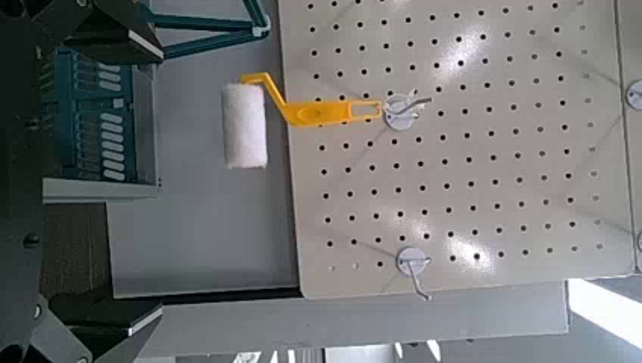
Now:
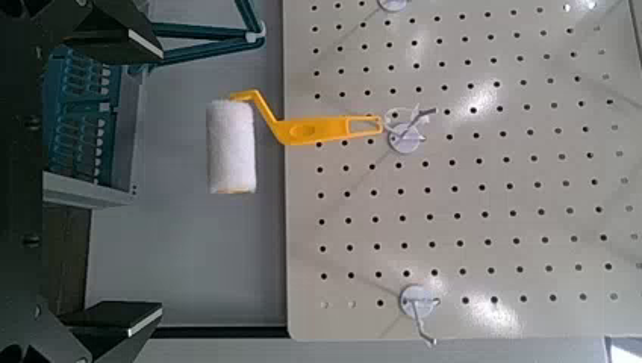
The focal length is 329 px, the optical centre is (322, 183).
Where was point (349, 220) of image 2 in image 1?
[350, 193]
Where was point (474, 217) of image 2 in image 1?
[461, 186]
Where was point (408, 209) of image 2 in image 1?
[403, 181]
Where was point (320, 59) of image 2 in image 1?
[317, 39]
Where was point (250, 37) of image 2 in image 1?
[256, 31]
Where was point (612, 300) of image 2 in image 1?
[573, 251]
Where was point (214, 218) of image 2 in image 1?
[224, 195]
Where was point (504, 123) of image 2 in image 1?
[491, 99]
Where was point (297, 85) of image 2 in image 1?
[296, 65]
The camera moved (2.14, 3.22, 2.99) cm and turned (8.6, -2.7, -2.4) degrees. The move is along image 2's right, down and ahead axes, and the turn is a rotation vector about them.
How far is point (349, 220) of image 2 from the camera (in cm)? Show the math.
Match in image 1: (350, 193)
Lens distortion: small
Without the rotation = (350, 193) rotated by (-8.6, 2.7, 2.4) degrees = (365, 245)
Parallax in y = 245 − 220 = 25 px
Pixels from centre = 245 − 183 = 62 px
Depth = (focal length × move down − pixels from centre × move ahead) / parallax = (329 × 3.22 − 62 × 2.99) / 25 = (1059.38 − 185.38) / 25 = 874 / 25 = 35.0 cm
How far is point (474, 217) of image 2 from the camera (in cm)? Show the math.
Match in image 1: (461, 186)
Lens distortion: small
Without the rotation = (461, 186) rotated by (-8.6, 2.7, 2.4) degrees = (481, 243)
Parallax in y = 243 − 217 = 26 px
Pixels from centre = 243 − 183 = 60 px
Depth = (focal length × move down − pixels from centre × move ahead) / parallax = (329 × 3.22 − 60 × 2.99) / 26 = (1059.38 − 179.4) / 26 = 879.98 / 26 = 33.8 cm
